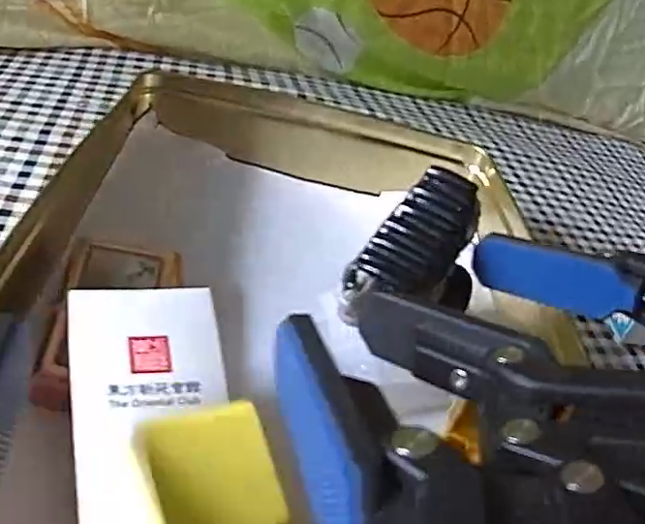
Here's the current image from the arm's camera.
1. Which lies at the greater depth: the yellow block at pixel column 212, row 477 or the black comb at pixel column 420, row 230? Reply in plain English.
Comparing how far the yellow block at pixel column 212, row 477 and the black comb at pixel column 420, row 230 are from the camera, the farther is the black comb.
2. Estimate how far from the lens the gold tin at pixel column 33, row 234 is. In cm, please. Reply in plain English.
From where the picture was taken, the gold tin at pixel column 33, row 234 is about 18.4 centimeters away.
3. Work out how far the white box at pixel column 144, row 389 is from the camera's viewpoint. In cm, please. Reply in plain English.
The camera is separated from the white box at pixel column 144, row 389 by 14.1 centimeters.
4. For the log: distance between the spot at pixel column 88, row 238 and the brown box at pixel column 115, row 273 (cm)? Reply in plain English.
Measured in 3D, the distance from the spot at pixel column 88, row 238 to the brown box at pixel column 115, row 273 is 2.2 centimeters.
